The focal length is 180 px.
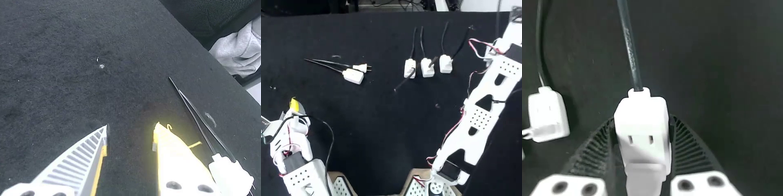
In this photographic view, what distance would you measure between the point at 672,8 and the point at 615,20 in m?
0.071

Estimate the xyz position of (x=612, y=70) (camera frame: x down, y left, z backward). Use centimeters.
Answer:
(-2.8, 4.4, -21.6)

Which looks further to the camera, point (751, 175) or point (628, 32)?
point (751, 175)

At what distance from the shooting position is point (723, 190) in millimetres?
73

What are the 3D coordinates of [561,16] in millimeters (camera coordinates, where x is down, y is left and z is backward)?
(-90, 102, -215)

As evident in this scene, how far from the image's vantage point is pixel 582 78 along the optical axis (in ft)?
0.696

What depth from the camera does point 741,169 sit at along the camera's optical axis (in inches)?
8.50

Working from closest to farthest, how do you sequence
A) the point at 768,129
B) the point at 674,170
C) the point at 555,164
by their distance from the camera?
the point at 674,170, the point at 555,164, the point at 768,129

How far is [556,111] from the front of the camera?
0.196 metres

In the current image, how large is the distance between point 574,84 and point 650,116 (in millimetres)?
135

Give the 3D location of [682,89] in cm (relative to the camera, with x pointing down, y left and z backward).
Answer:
(-0.6, -3.8, -22.0)

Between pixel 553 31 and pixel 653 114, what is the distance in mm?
174

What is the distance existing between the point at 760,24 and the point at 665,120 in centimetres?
20.7

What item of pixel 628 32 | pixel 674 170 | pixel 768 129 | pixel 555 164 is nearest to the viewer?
pixel 674 170

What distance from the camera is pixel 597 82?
0.700 ft

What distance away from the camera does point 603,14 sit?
0.221m

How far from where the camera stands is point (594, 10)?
0.221 m

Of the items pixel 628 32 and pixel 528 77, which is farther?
pixel 528 77

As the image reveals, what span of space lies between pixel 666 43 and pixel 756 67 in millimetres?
115

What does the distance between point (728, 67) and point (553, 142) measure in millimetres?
219

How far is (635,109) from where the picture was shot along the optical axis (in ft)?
0.371

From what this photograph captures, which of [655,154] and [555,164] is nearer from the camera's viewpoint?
[655,154]

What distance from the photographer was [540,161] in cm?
19.8
